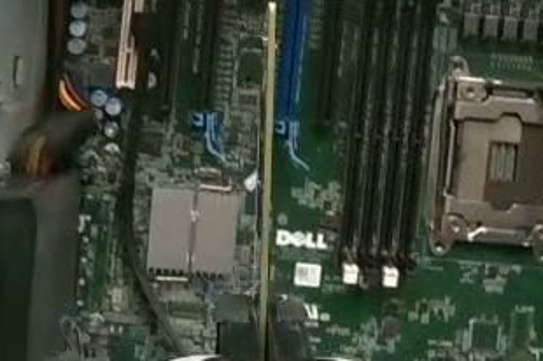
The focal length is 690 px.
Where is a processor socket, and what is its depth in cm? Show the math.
Position in the image: (507, 135)
Endpoints: (496, 244), (509, 82)
Size in the image = √((509 − 496)² + (244 − 82)²) = 163 px
True size ≈ 8.4 cm
Depth = focal length × true size / size in the image = 690 × 8.4 / 163 = 35.6 cm
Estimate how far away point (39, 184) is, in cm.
26.5
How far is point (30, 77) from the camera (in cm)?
32.5
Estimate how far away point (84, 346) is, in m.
0.36
